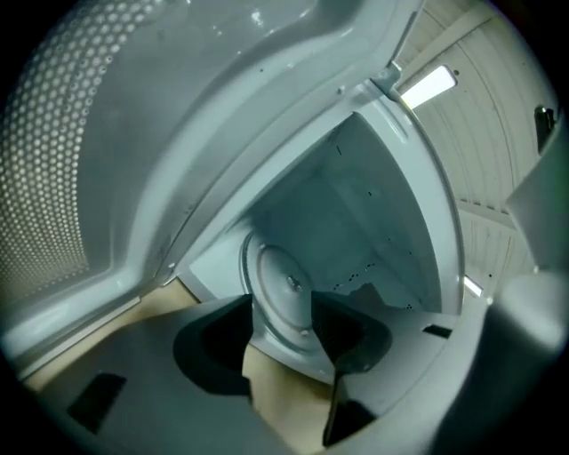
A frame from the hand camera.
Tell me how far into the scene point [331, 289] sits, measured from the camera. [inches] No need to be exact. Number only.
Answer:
13
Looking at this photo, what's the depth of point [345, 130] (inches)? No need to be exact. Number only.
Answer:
3
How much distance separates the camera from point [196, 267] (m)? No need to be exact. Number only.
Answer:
0.11
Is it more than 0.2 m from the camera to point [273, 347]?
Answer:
Nope.
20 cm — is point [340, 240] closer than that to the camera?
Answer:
Nope.
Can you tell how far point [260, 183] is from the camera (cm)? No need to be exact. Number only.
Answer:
7
